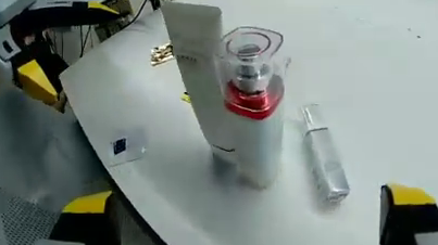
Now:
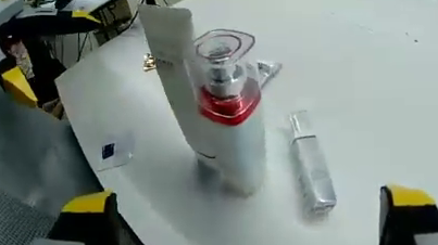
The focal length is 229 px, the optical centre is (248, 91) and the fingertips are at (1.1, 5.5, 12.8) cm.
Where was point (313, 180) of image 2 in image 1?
[327, 171]
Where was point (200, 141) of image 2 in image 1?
[220, 135]
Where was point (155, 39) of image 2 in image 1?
[177, 35]
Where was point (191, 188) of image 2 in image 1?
[207, 181]
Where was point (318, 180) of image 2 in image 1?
[331, 171]
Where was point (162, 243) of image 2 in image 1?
[178, 235]
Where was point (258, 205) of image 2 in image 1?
[272, 197]
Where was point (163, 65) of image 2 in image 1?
[185, 61]
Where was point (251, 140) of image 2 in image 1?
[271, 133]
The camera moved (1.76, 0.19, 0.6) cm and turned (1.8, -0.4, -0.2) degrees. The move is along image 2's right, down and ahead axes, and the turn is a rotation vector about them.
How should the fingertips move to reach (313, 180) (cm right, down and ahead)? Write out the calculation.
Same point in image 1: (327, 171)
Lens distortion: too large to triangulate
Estimated depth ≈ 19.7 cm
Right of the camera ≈ 6.1 cm
Down from the camera ≈ 8.3 cm
From the fingertips = (right, down, depth) - fingertips = (6.1, 8.3, 19.7) - (1.1, 5.5, 12.8) = (5.0, 2.8, 6.9) cm
Would the fingertips close on that exact spot? no
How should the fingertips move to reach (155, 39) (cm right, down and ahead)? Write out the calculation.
Same point in image 1: (177, 35)
Lens distortion: too large to triangulate
Estimated depth ≈ 15.6 cm
Right of the camera ≈ -6.8 cm
Down from the camera ≈ -3.8 cm
From the fingertips = (right, down, depth) - fingertips = (-6.8, -3.8, 15.6) - (1.1, 5.5, 12.8) = (-7.9, -9.3, 2.8) cm
Would the fingertips close on that exact spot? no
